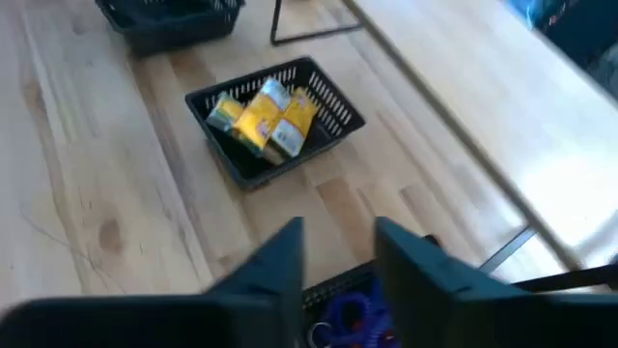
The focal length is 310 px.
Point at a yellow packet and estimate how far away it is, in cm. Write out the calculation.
Location: (288, 136)
Endpoints: (282, 115), (308, 128)
Apparent span = √((308 − 282)² + (128 − 115)²) = 29 px
Physical span ≈ 3.3 cm
Distance from the camera = focal length × physical span / apparent span = 310 × 3.3 / 29 = 35.3 cm
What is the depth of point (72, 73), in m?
0.343
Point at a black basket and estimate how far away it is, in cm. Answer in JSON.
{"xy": [338, 120], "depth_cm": 36.9}
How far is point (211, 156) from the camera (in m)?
0.338
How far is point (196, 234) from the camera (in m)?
0.295
